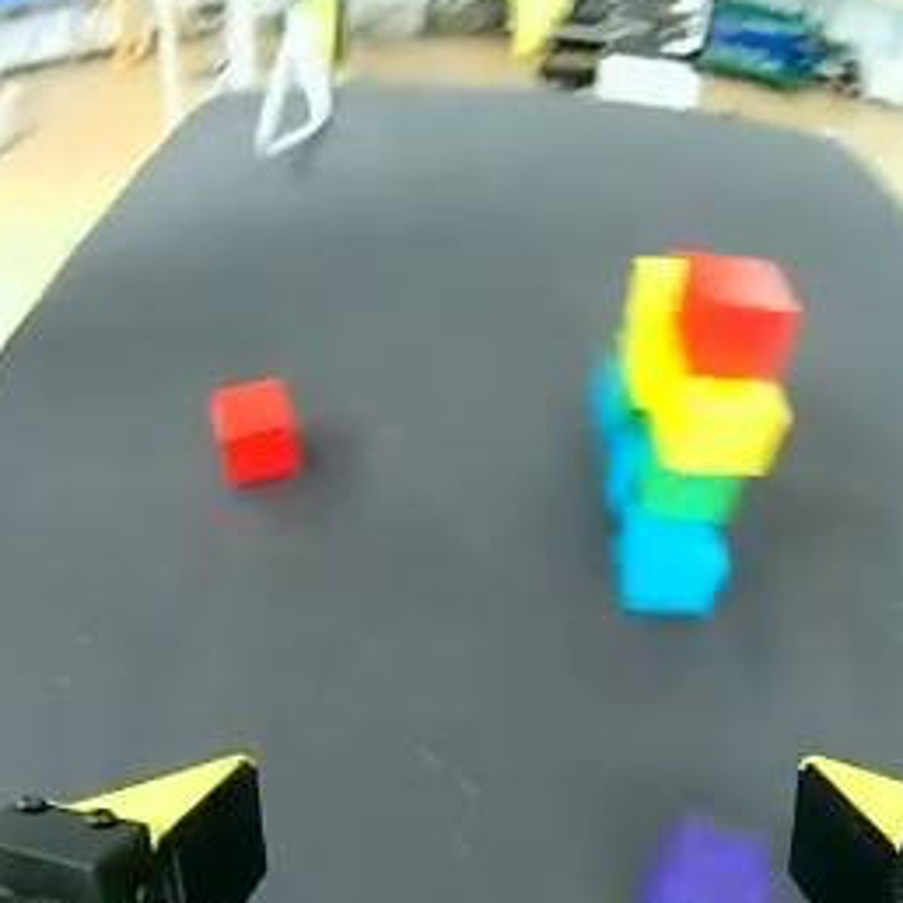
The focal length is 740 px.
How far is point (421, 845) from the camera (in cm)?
20.7
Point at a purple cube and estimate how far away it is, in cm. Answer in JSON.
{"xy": [708, 883], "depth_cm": 18.1}
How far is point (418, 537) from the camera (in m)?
0.284
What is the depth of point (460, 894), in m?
0.198
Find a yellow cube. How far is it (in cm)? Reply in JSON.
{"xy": [722, 428], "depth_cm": 23.1}
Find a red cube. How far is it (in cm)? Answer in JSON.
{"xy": [257, 428], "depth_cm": 27.9}
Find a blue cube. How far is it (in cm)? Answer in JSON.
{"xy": [677, 561], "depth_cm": 26.2}
